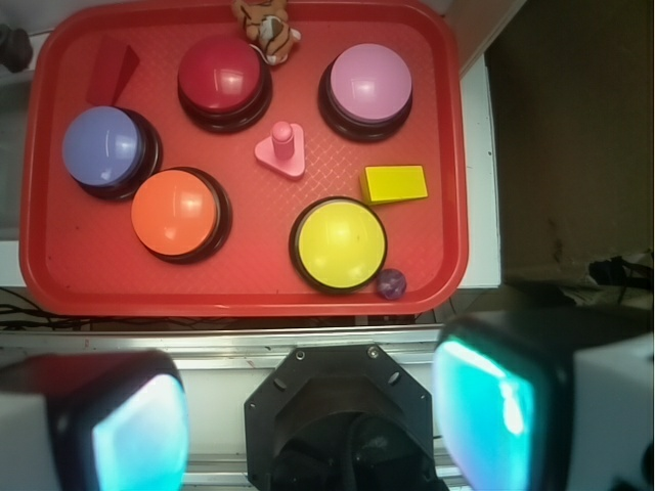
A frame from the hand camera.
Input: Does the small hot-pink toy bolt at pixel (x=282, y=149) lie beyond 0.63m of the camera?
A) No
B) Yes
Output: A)
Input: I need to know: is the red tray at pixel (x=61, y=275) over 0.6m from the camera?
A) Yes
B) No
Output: B)
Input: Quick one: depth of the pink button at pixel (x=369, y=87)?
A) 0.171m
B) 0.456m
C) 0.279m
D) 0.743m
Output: C)
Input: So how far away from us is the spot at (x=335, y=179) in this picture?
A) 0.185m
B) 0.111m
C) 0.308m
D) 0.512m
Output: C)
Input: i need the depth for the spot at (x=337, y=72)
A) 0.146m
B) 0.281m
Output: B)
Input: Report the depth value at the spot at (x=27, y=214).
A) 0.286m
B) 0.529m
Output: A)
